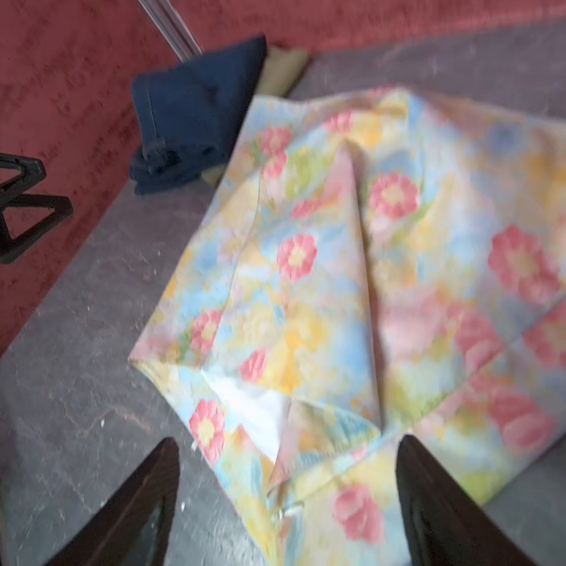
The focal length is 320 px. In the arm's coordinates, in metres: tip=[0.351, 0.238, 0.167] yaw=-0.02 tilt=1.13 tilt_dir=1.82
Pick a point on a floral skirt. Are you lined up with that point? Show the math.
Floral skirt: at (440, 264)
Spot straight below the gripper: (398, 485)
Offset right in the picture: about 0.061 m
Offset up in the picture: about 0.137 m
Picture right, in the arm's axes = (cos(yaw), sin(yaw)) = (cos(-0.02), sin(-0.02)) = (1.000, -0.020)
Picture up, in the arm's axes = (-sin(yaw), cos(yaw)) = (0.020, 1.000)
Move = offset right * picture right + offset up * picture up = 0.061 * (1.000, -0.020) + 0.137 * (0.020, 1.000) = (0.064, 0.136) m
Target = tip + move = (0.351, 0.238) + (0.064, 0.136) = (0.415, 0.374) m
Distance to move = sqrt(0.064^2 + 0.136^2) = 0.150 m
Lined up (within 0.02 m)? 0.150 >= 0.02, so no
